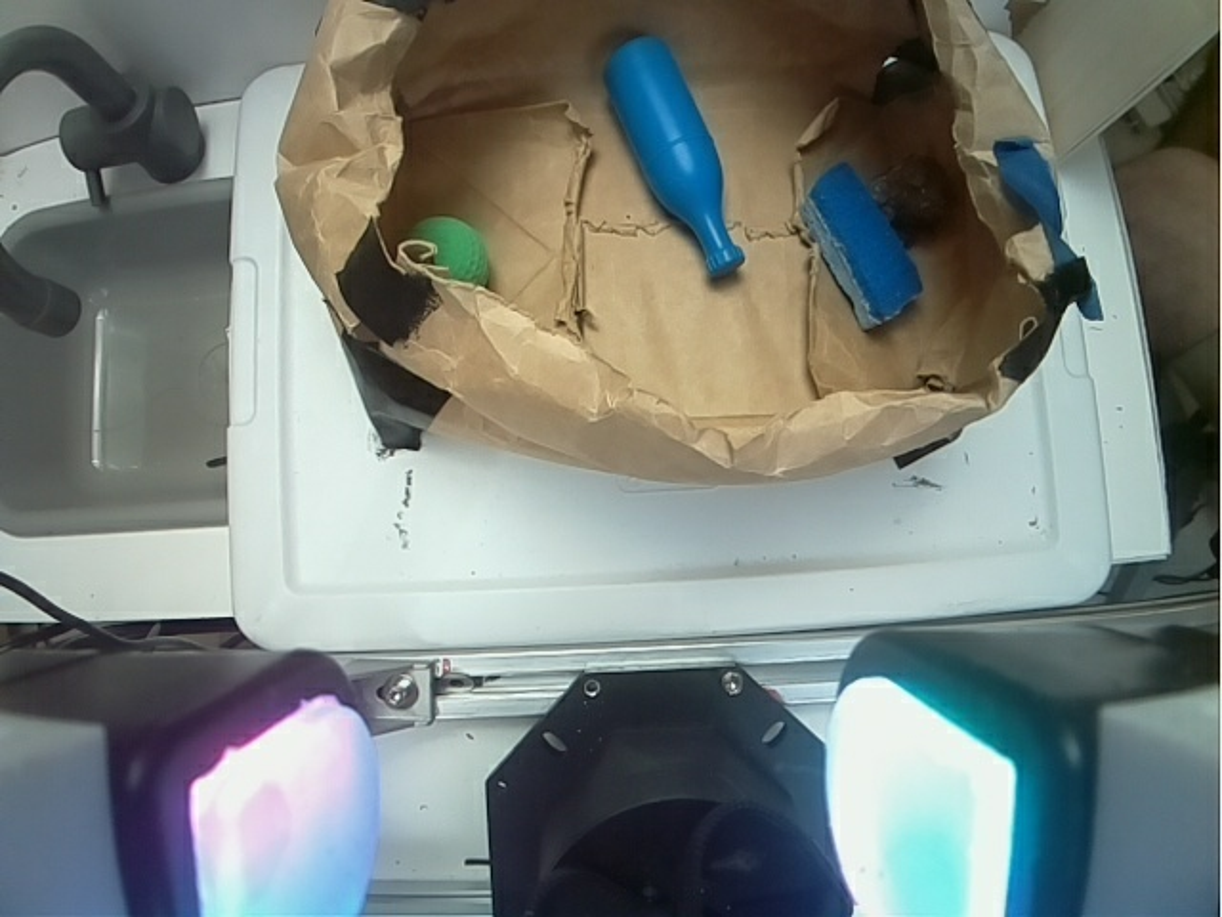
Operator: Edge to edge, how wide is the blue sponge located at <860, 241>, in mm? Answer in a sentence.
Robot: The real width of the blue sponge located at <860, 241> is roughly 31 mm.
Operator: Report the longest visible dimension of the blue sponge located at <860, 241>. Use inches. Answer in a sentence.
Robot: The object referred to as the blue sponge located at <860, 241> is roughly 2.7 in long.
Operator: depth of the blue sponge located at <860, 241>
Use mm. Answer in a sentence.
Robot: The blue sponge located at <860, 241> appears at a camera distance of 265 mm.
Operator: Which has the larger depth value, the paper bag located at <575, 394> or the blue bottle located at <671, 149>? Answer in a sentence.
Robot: Out of the paper bag located at <575, 394> and the blue bottle located at <671, 149>, the one further from the camera is the blue bottle.
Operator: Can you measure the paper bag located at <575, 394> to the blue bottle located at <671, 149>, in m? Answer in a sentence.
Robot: The 3D distance between the paper bag located at <575, 394> and the blue bottle located at <671, 149> comes to 0.161 m.
